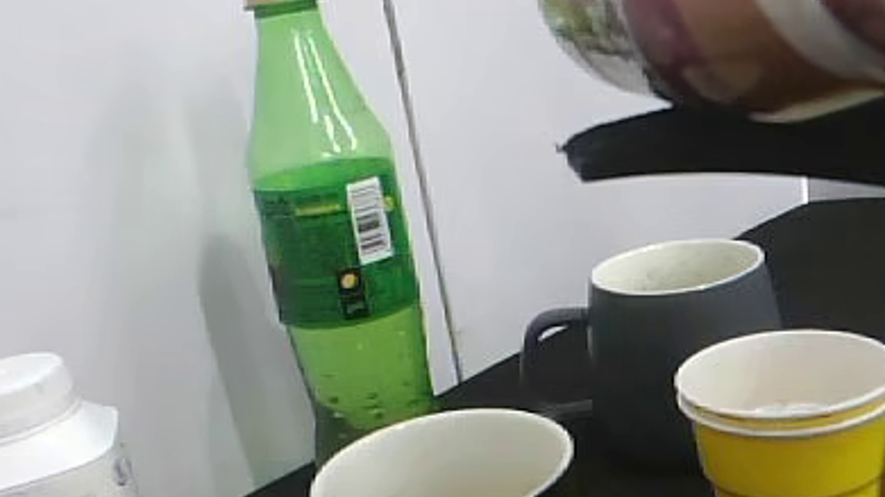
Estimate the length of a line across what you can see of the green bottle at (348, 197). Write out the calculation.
Physical size ≈ 5.9 cm
Endpoints: (256, 216), (399, 187)
Size in pixels = √((399 - 256)² + (216 - 187)²) = 146 px
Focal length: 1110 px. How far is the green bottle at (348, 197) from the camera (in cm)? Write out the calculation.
Distance = focal length × physical size / size in pixels = 1110 × 5.9 / 146 = 44.9 cm
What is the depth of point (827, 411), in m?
0.34
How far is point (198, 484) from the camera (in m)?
0.52
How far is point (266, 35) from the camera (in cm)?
44.4
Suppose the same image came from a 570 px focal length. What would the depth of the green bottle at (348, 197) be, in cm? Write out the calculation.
Distance = focal length × physical size / size in pixels = 570 × 5.9 / 146 = 23.0 cm
